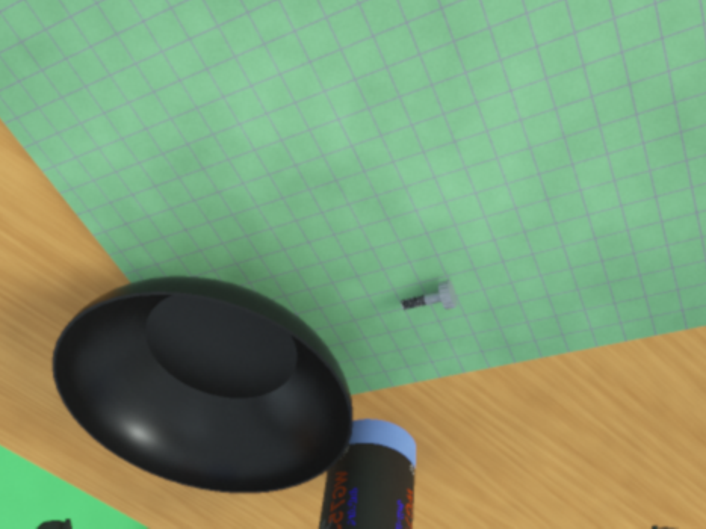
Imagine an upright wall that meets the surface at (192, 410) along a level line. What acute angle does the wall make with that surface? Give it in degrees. 53
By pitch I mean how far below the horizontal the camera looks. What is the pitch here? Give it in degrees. 50
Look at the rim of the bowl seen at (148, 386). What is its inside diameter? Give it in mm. 135
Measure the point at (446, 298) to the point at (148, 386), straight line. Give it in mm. 163
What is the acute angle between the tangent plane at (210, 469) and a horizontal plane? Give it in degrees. 66
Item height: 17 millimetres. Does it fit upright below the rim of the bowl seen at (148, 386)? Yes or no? yes
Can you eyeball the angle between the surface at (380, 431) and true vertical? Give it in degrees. 0
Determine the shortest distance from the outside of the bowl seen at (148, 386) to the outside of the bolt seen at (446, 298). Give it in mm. 36
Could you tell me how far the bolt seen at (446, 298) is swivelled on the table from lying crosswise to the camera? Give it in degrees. 23
